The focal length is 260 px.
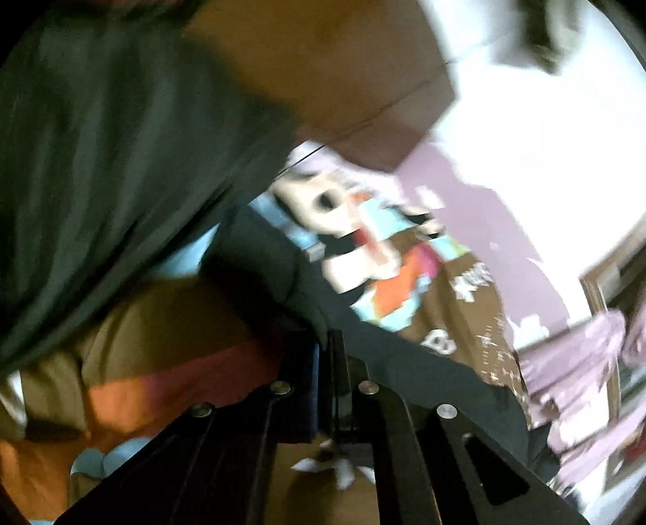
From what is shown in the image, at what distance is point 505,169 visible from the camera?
2.558 ft

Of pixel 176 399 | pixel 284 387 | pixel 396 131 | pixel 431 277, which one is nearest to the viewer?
pixel 284 387

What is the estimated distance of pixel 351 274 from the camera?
0.331 meters

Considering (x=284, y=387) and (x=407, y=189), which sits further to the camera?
(x=407, y=189)

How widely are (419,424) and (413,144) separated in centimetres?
107.3

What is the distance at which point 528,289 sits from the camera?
78.0 cm

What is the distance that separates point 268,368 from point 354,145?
745 mm

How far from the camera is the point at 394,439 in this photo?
0.162 ft

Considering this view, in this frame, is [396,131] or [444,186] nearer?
[396,131]

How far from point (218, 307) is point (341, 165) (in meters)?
0.659

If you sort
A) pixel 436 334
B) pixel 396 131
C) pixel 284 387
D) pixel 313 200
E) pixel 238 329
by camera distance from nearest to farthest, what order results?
pixel 284 387
pixel 238 329
pixel 313 200
pixel 436 334
pixel 396 131

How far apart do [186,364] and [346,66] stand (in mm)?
595

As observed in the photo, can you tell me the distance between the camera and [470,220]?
0.906 metres

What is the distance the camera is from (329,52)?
386mm

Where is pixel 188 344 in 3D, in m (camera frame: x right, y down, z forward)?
(-0.070, 0.042, 0.115)

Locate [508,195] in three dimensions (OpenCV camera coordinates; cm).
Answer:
(73.3, -27.1, 79.4)

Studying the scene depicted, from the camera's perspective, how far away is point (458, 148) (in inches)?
34.67

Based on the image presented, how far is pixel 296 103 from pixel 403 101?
1.234ft

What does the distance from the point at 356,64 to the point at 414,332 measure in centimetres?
56.5

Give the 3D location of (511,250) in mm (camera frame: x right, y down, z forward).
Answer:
(751, -56, 816)

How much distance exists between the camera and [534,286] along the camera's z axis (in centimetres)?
76.5

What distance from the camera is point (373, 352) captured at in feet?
0.495

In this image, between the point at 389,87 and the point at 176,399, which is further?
the point at 389,87
